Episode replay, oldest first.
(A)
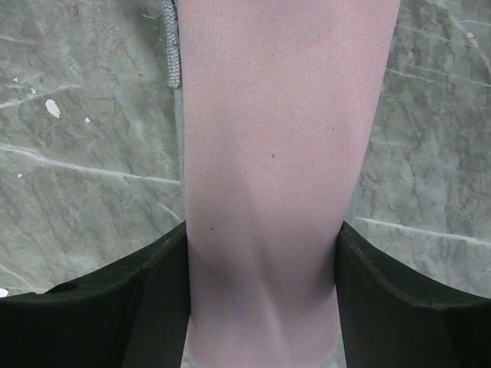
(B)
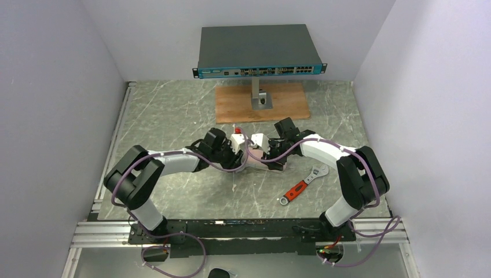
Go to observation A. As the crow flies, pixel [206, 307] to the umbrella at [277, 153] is 6.5 cm.
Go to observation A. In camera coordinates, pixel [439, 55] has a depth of 14.7 cm.
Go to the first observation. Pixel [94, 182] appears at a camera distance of 17.1 cm.
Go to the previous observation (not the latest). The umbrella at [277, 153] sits 10.8 cm from the camera.
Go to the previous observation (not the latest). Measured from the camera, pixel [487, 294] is 18.4 cm away.
